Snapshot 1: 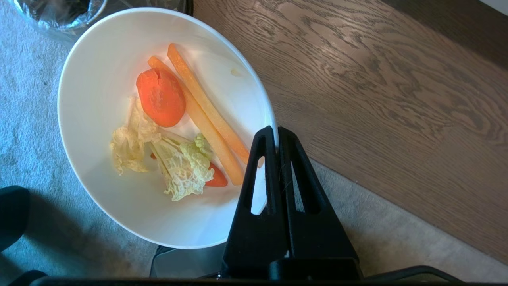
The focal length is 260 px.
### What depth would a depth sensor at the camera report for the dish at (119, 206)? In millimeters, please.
146

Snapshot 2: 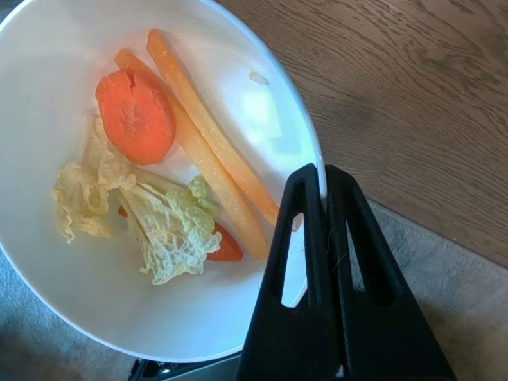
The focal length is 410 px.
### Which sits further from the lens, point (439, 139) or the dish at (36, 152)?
point (439, 139)

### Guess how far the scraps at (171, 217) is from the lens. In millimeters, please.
157

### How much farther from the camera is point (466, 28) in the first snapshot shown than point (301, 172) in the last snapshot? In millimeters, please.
489

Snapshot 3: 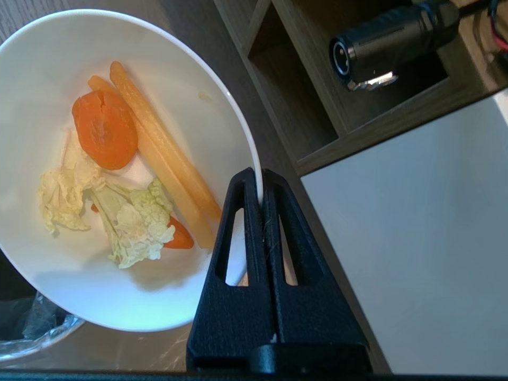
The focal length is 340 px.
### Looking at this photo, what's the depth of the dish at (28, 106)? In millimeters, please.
139

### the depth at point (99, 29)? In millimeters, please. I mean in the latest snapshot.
119

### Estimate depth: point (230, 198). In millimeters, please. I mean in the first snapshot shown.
161

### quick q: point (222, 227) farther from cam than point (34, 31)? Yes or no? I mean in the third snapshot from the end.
no

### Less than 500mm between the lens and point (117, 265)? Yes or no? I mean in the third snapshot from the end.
no

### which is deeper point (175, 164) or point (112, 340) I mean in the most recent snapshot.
point (112, 340)

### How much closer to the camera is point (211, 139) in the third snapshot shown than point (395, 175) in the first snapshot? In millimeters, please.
580

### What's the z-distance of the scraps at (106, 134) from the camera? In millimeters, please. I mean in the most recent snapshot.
152

